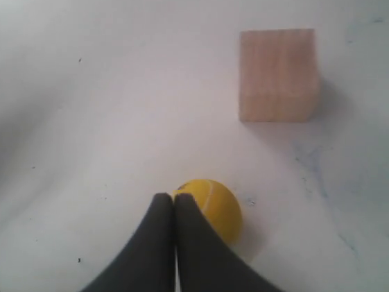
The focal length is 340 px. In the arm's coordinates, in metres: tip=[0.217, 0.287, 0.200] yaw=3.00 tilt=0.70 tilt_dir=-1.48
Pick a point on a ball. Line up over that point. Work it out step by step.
Ball: pixel (212, 209)
Going straight down, the gripper lands at: (203, 248)
Offset right in the picture ~ 0.011 m
Offset up in the picture ~ 0.028 m
Picture right, in the arm's axes = (cos(yaw), sin(yaw)) = (cos(3.00), sin(3.00)) = (-0.990, 0.141)
Picture up, in the arm's axes = (-sin(yaw), cos(yaw)) = (-0.141, -0.990)
Move = offset right * picture right + offset up * picture up = 0.011 * (-0.990, 0.141) + 0.028 * (-0.141, -0.990) = (-0.015, -0.026) m
New position = tip + move = (0.217, 0.287) + (-0.015, -0.026) = (0.202, 0.261) m
Length of the move = sqrt((-0.015)**2 + (-0.026)**2) = 0.030 m
Already lined up (within 0.02 m)? 0.030 >= 0.02, so no
